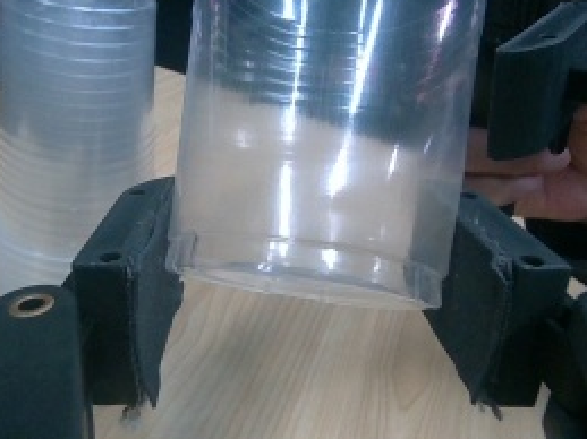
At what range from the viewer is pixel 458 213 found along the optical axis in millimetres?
93

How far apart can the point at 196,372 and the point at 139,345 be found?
0.197m

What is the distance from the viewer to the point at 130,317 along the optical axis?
73mm

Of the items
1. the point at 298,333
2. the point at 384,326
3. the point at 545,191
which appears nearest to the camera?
the point at 545,191

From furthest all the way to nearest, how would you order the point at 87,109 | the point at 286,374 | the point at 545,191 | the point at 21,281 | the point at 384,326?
1. the point at 384,326
2. the point at 286,374
3. the point at 545,191
4. the point at 21,281
5. the point at 87,109

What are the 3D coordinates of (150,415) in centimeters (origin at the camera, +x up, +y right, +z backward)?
(-9.4, -6.8, -23.3)

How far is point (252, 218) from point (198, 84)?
0.026m

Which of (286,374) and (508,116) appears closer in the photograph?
(508,116)

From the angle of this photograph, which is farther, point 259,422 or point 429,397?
point 429,397

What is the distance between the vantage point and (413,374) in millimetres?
298

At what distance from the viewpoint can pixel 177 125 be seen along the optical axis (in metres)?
0.510

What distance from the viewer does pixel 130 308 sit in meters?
0.073

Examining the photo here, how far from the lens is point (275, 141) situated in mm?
79

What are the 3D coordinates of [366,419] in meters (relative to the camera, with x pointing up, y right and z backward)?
(-0.104, 0.037, -0.263)

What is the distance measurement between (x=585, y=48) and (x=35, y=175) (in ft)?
0.541

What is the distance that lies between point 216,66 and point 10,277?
5.78 inches

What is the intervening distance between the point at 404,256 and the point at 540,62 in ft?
0.157

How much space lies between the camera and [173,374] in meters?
0.255

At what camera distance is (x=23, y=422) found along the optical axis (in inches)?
1.94

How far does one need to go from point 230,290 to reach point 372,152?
0.251m

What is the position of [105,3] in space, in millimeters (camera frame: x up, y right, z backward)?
(66, -58, -144)

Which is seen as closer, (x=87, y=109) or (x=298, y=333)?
(x=87, y=109)

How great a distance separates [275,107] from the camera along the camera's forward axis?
7.9 cm
